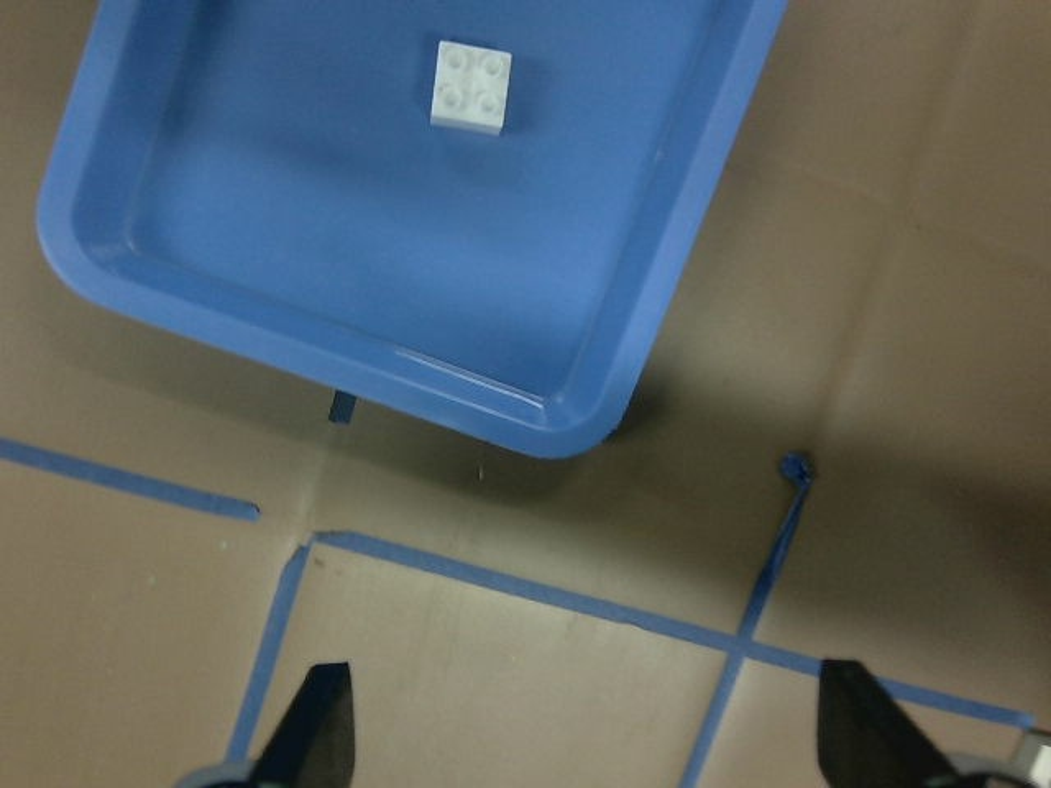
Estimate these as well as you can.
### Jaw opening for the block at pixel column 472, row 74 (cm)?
Approximately 3.3 cm

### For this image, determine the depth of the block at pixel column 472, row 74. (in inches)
Approximately 13.6 in

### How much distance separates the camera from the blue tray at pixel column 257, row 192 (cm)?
Approximately 36.0 cm

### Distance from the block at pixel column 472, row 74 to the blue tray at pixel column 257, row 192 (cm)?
Approximately 11.6 cm

